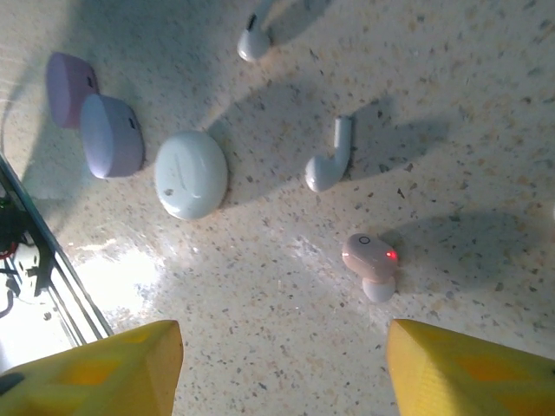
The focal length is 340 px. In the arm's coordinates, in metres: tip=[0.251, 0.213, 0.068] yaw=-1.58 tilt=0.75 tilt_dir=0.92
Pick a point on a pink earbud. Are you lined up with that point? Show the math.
Pink earbud: pixel (370, 260)
Spot straight below the gripper: (360, 294)
Gap right in the image ≈ 0.007 m
Gap up in the image ≈ 0.015 m
Image right, in the arm's axes = (cos(yaw), sin(yaw)) = (cos(-1.58), sin(-1.58)) = (-0.009, -1.000)
Image up, in the arm's axes = (-sin(yaw), cos(yaw)) = (1.000, -0.009)
Move = gap right · image right + gap up · image up = 0.007 · (-0.009, -1.000) + 0.015 · (1.000, -0.009) = (0.015, -0.007) m
Target = tip + move = (0.251, 0.213) + (0.015, -0.007) = (0.266, 0.206) m
Length of the move = √(0.015² + (-0.007)²) = 0.017 m
Lined up (within 0.02 m)? 0.017 < 0.02, so yes
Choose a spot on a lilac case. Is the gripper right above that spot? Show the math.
Lilac case: pixel (111, 135)
Spot straight below the gripper: (360, 294)
Gap right in the image ≈ -0.161 m
Gap up in the image ≈ 0.080 m
Image right, in the arm's axes = (cos(yaw), sin(yaw)) = (cos(-1.58), sin(-1.58)) = (-0.009, -1.000)
Image up, in the arm's axes = (-sin(yaw), cos(yaw)) = (1.000, -0.009)
Move = gap right · image right + gap up · image up = -0.161 · (-0.009, -1.000) + 0.080 · (1.000, -0.009) = (0.081, 0.160) m
Target = tip + move = (0.251, 0.213) + (0.081, 0.160) = (0.332, 0.373) m
Length of the move = √(0.081² + 0.160²) = 0.179 m
Lined up (within 0.02 m)? 0.179 ≥ 0.02, so no
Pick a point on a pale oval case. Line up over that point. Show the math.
Pale oval case: pixel (190, 174)
Spot straight below the gripper: (360, 294)
Gap right in the image ≈ -0.086 m
Gap up in the image ≈ 0.050 m
Image right, in the arm's axes = (cos(yaw), sin(yaw)) = (cos(-1.58), sin(-1.58)) = (-0.009, -1.000)
Image up, in the arm's axes = (-sin(yaw), cos(yaw)) = (1.000, -0.009)
Move = gap right · image right + gap up · image up = -0.086 · (-0.009, -1.000) + 0.050 · (1.000, -0.009) = (0.051, 0.086) m
Target = tip + move = (0.251, 0.213) + (0.051, 0.086) = (0.302, 0.299) m
Length of the move = √(0.051² + 0.086²) = 0.100 m
Already lined up (within 0.02 m)? 0.100 ≥ 0.02, so no
